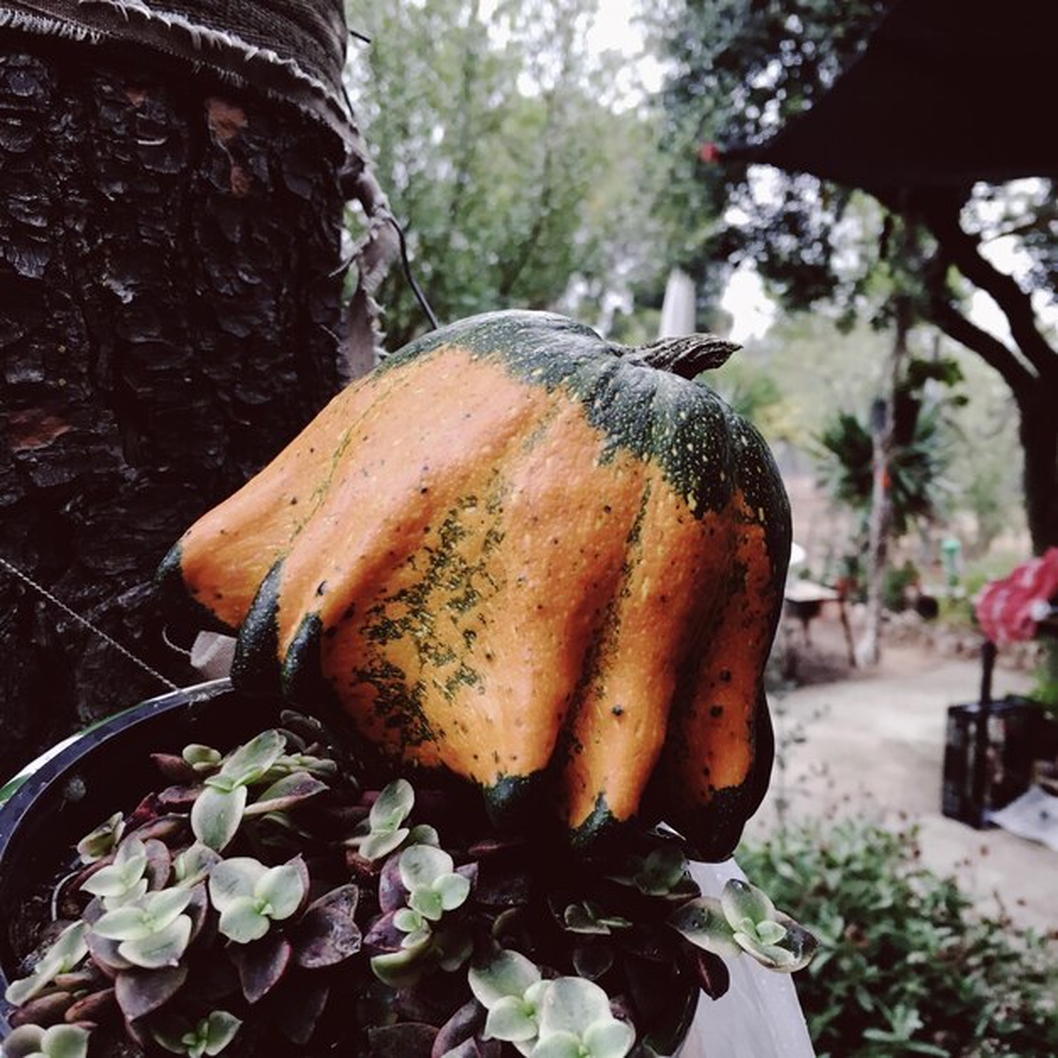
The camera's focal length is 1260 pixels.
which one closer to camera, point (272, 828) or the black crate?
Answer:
Point (272, 828).
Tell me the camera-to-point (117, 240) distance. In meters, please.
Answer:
Roughly 1.53 metres.
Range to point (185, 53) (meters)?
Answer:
Roughly 1.52 metres.
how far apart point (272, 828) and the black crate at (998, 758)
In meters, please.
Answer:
Roughly 3.04 metres.
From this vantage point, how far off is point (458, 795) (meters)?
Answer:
Roughly 1.42 metres.
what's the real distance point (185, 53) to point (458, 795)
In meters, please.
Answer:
Roughly 0.94 metres.
